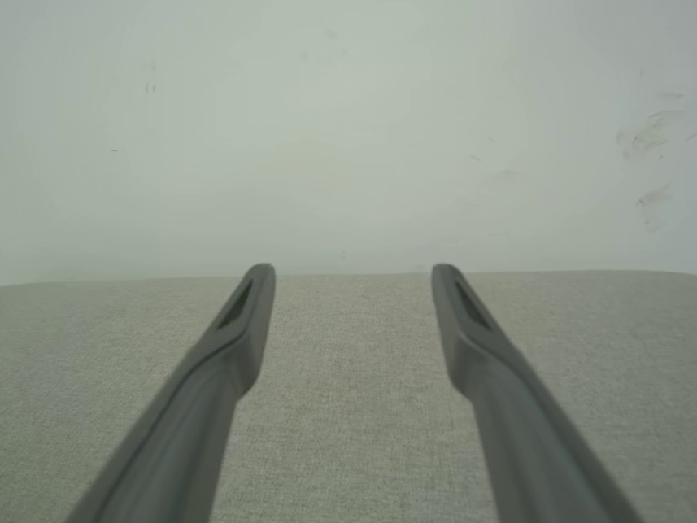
> What distance is the point at x=241, y=499 from the camera at in m? Format: JSON
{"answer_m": 0.237}
> What's the camera depth reading for the point at x=54, y=172 in m? Format: JSON
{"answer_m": 0.715}
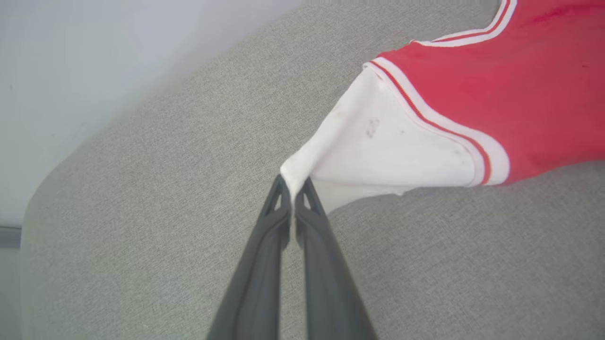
> What distance is the point at x=228, y=37 from the camera at in m? Format: JSON
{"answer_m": 0.479}
> What's the camera depth reading for the point at x=517, y=38 in m? Format: JSON
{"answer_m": 0.217}
